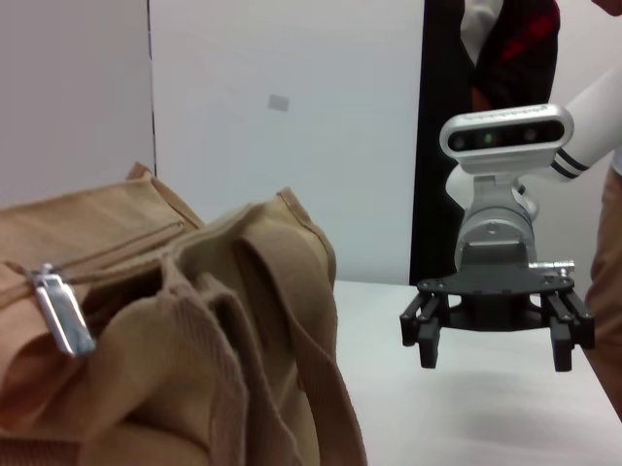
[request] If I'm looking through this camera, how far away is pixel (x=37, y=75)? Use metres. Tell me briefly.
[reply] The depth of pixel (x=37, y=75) is 0.658 m.
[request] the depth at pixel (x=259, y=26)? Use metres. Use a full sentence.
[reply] From the viewpoint of this photo, pixel (x=259, y=26) is 0.863 m away.
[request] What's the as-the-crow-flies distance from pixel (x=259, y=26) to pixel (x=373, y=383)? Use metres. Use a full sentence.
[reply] The segment joining pixel (x=259, y=26) and pixel (x=373, y=383) has a length of 0.546 m.
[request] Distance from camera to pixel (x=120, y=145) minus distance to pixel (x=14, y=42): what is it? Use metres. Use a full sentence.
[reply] The depth offset of pixel (x=120, y=145) relative to pixel (x=14, y=42) is 0.220 m.
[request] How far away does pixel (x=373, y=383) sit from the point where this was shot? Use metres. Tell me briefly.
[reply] In camera coordinates, pixel (x=373, y=383) has a depth of 0.583 m.
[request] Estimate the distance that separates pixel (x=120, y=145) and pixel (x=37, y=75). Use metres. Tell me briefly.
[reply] The straight-line distance between pixel (x=120, y=145) and pixel (x=37, y=75) is 0.191 m.
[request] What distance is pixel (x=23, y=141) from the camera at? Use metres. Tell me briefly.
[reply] Pixel (x=23, y=141) is at a depth of 0.640 m.
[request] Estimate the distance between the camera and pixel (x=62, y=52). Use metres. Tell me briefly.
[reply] Pixel (x=62, y=52) lies at roughly 0.700 m from the camera.
